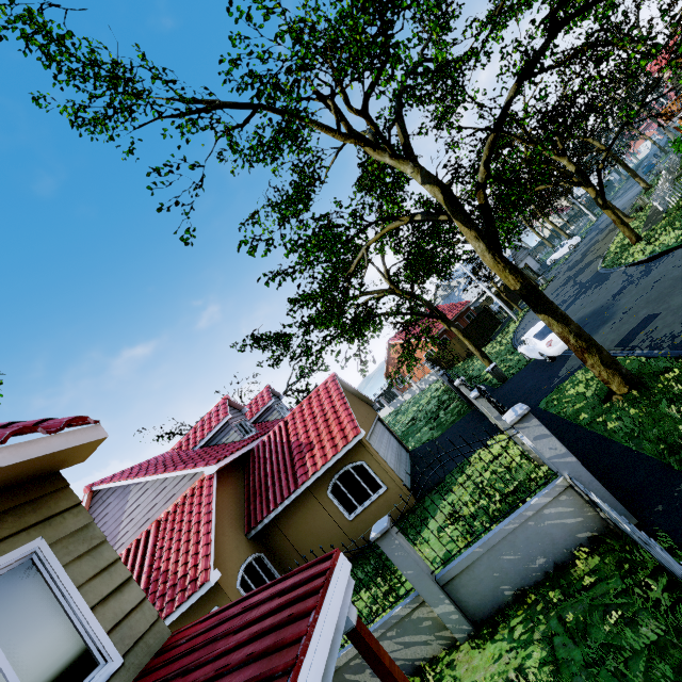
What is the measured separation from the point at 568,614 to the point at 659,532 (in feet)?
6.04

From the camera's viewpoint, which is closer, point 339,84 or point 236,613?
point 236,613

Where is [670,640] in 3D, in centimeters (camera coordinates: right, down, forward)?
(378, 344, 391)

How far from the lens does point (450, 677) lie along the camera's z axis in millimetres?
5641

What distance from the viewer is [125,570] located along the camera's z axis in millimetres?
3672

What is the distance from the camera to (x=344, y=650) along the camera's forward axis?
6562mm

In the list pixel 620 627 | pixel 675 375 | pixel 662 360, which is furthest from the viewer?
pixel 662 360

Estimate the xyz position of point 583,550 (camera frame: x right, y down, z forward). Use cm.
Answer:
(408, 352, 573)

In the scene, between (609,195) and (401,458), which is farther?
(609,195)

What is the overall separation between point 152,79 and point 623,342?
1544 cm

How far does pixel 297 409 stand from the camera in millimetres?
16594

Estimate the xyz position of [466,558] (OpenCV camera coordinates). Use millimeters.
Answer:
(2249, 3914, 6125)

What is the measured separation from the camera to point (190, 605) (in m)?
11.3

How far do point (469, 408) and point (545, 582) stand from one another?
13141 mm

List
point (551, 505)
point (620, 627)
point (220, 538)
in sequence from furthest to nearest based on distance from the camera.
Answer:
point (220, 538), point (551, 505), point (620, 627)

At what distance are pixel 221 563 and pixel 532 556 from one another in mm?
10265

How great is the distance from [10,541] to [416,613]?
6.29 metres

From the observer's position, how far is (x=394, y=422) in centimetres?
3488

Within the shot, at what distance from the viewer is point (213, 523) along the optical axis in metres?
12.4

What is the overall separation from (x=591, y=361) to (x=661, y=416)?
1.99 metres

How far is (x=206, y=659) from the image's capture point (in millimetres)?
2695

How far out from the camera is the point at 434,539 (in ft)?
31.7

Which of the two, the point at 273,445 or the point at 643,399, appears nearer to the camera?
the point at 643,399
